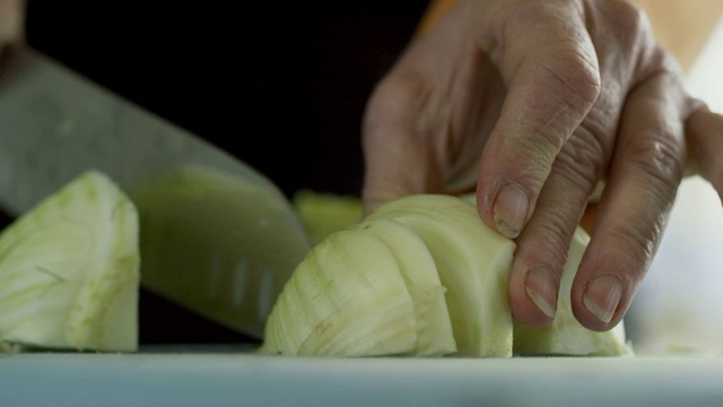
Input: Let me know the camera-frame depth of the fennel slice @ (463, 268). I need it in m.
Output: 0.397 m.
